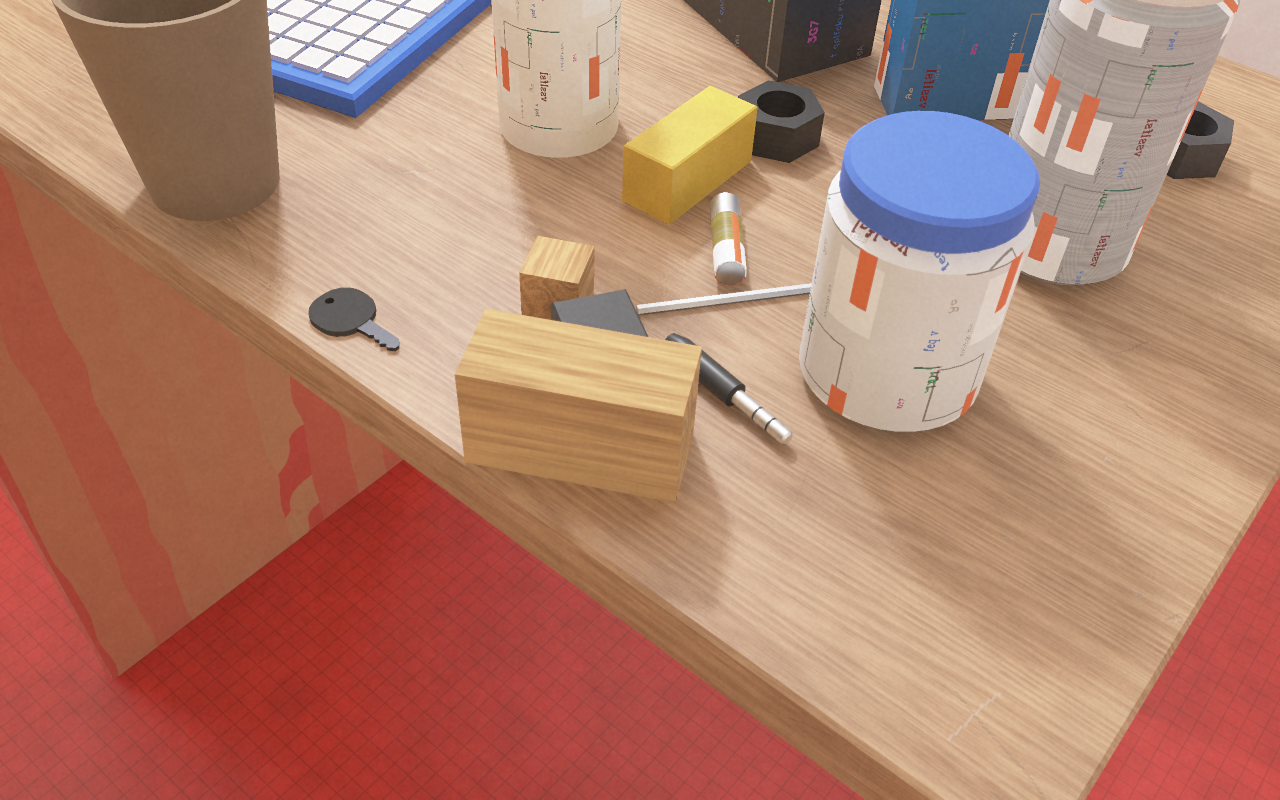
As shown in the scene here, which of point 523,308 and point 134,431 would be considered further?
point 134,431

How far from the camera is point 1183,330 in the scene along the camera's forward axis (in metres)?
0.518

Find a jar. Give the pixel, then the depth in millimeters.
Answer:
(916, 268), 405 millimeters

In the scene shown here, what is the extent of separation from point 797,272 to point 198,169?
0.270m

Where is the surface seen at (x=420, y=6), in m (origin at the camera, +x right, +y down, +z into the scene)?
(-0.121, -0.218, 0.656)

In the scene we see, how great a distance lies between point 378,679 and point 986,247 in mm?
1129

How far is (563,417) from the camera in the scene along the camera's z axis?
42.2 centimetres

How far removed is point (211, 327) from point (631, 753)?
0.647 metres

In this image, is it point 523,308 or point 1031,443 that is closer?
point 1031,443

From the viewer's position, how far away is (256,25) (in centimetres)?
49.8

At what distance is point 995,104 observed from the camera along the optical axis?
2.032 ft

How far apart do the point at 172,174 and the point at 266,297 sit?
7.3 cm

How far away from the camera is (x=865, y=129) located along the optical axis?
42.8cm

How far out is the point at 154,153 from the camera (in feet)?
1.693

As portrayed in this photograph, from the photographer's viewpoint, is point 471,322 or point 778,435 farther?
point 471,322

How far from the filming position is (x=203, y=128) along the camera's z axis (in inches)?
19.97

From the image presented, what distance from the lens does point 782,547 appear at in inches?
16.91

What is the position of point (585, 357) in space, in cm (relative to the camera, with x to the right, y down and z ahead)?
(-2.0, -1.5, 42.6)
